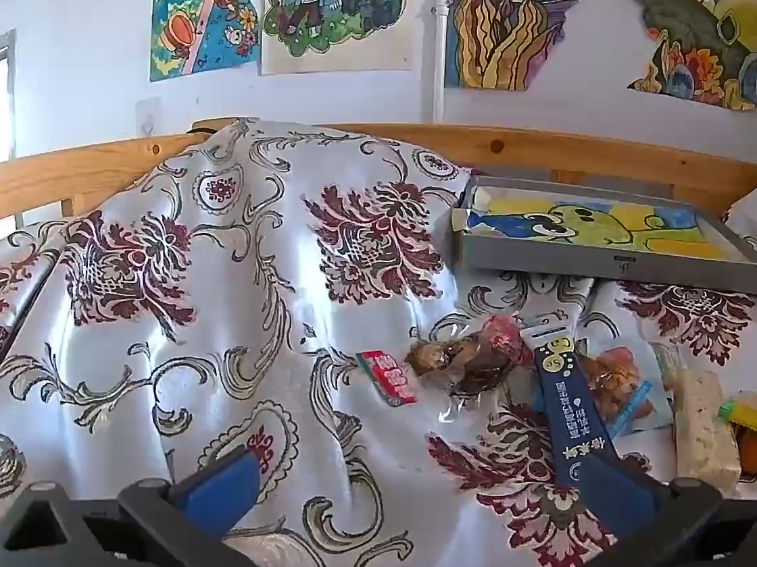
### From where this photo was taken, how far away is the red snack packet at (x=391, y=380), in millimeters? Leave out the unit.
387

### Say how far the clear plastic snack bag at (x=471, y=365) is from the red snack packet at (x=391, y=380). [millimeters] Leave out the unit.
63

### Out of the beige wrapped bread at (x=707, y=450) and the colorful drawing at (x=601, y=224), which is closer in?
beige wrapped bread

